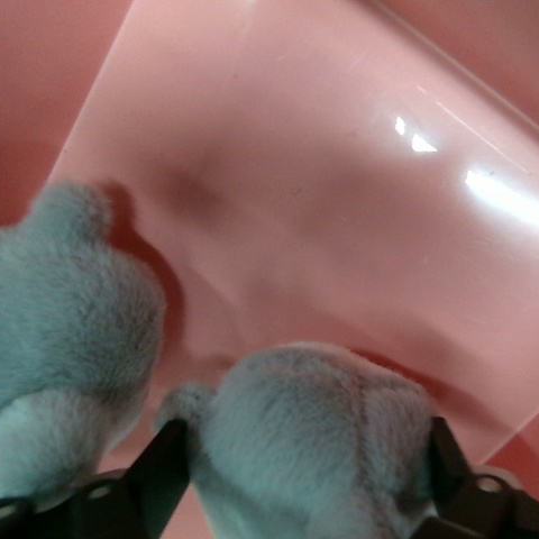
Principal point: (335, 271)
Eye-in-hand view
Estimate where the plush toy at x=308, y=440 is relative to the camera in 3D, returning x, y, z in cm with axes x right, y down, z forward.
Answer: -0.7, 4.5, 11.6
